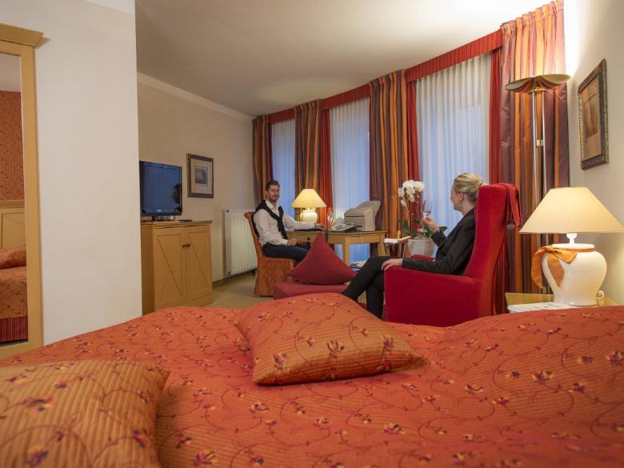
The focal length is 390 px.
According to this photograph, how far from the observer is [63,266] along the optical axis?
2.63 metres

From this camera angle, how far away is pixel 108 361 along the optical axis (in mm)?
858

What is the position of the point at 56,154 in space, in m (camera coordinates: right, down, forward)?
(-1.79, -0.55, 2.58)

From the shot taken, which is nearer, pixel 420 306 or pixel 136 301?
pixel 420 306

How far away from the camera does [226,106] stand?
5.87 metres

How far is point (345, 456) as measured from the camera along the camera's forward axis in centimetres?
74

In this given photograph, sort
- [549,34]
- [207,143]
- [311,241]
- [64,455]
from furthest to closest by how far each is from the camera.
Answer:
[207,143] > [311,241] > [549,34] > [64,455]

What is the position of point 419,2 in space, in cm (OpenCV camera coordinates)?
(85, -186, 322)

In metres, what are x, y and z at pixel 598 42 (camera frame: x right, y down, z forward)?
(1.70, -1.15, 2.51)

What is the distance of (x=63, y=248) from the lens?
2.63 metres

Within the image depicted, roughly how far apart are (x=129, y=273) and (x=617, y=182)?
3218mm

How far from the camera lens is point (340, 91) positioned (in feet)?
17.9

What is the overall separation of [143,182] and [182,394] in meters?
3.61

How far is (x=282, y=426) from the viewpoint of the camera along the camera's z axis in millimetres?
858

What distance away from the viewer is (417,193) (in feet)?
14.2

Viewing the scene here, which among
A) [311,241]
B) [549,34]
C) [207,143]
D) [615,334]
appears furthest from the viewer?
[207,143]

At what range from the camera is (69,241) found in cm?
266

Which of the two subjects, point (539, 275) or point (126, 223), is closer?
point (539, 275)

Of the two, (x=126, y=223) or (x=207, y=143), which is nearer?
(x=126, y=223)

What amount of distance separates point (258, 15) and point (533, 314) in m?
3.10

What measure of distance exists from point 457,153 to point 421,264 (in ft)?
7.96

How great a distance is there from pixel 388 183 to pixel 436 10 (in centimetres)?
207

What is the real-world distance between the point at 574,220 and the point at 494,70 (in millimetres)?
2530
